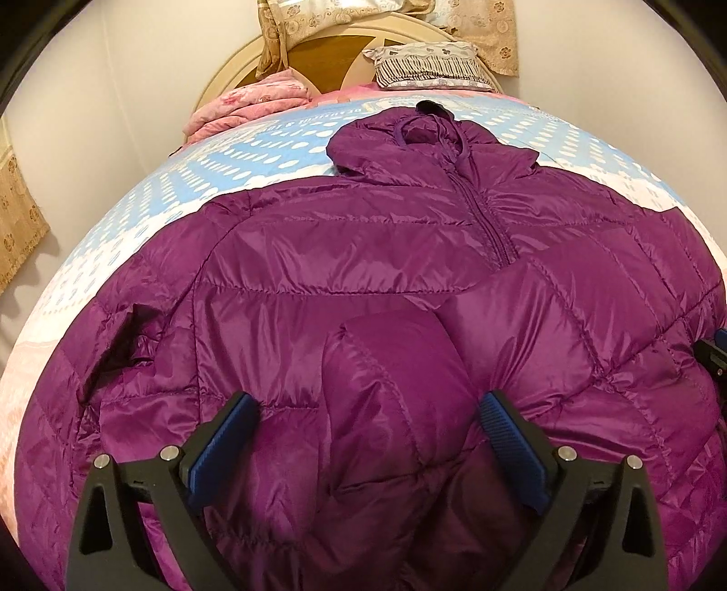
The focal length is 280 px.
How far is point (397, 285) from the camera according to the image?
14.0cm

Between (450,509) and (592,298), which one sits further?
(592,298)

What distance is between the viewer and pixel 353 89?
3.426ft

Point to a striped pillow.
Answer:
(427, 63)

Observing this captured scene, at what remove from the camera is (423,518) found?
70 millimetres

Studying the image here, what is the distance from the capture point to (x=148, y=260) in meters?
0.160

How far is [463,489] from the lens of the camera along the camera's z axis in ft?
0.246

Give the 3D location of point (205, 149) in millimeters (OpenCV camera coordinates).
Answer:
(-500, -502, 654)

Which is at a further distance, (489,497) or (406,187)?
(406,187)

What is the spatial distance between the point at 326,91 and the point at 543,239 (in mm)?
1590

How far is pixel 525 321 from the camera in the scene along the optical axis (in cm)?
10.4

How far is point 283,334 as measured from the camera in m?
0.122

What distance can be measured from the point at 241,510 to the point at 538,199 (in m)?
0.262

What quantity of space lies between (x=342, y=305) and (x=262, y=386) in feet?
0.175

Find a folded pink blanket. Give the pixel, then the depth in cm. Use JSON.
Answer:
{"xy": [245, 105], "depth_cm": 85.0}

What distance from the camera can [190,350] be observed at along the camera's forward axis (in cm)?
11.0

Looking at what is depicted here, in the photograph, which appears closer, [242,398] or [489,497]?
[489,497]

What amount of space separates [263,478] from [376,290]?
0.325ft

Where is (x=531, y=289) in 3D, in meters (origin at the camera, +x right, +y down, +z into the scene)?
(0.076, -0.010, 0.111)

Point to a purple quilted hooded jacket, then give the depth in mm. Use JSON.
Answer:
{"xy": [363, 254], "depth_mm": 154}
